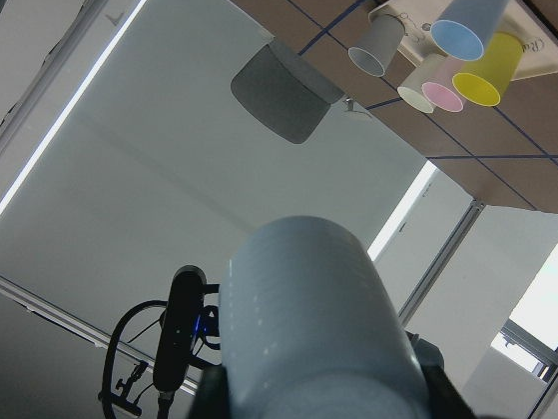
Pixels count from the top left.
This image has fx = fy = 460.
Question: the depth at the point at (235, 184), in m? No need to be exact.
Answer: 2.4 m, roughly.

Question: Depth comparison between the point at (292, 190) and the point at (498, 119): which is farther?
Answer: That would be the point at (292, 190).

Question: How far does the point at (67, 168) lie from the point of view of this shot, in m? No need to be exact.
Answer: Around 2.2 m.

Question: At what distance from the camera does the point at (91, 327) appear, in m? No need to be exact.
Answer: Roughly 1.2 m from the viewpoint.

Question: i need the depth for the point at (127, 197)
[m] No need to be exact.
Answer: The depth is 2.3 m.

Question: I'd like to know the distance between the point at (67, 168) and the point at (91, 327). [m] No need to be exact.
Answer: About 1.2 m, straight-line.

